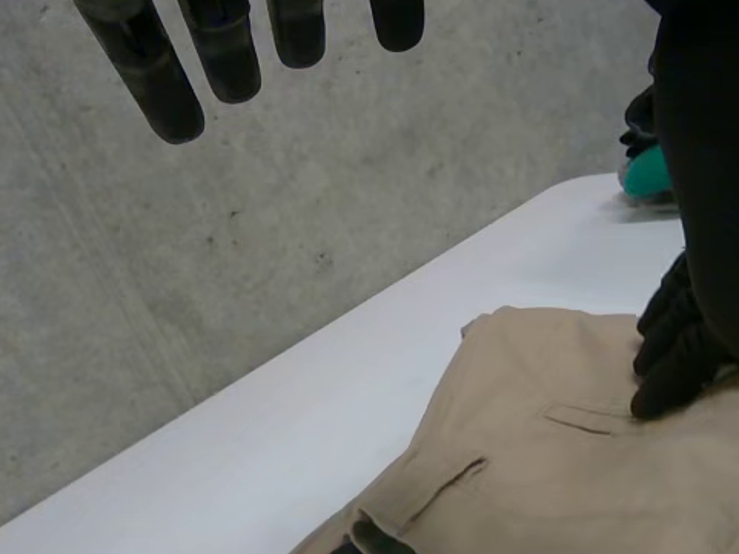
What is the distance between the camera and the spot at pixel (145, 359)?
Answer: Depth: 64.0 centimetres.
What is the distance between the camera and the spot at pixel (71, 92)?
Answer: Depth: 59.7 centimetres.
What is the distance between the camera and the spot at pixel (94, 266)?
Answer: Depth: 61.3 centimetres.
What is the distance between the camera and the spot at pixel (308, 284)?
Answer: Depth: 73.2 centimetres.
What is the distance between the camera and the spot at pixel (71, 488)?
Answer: Depth: 59.3 centimetres.
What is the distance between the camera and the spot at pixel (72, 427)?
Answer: Depth: 60.8 centimetres.
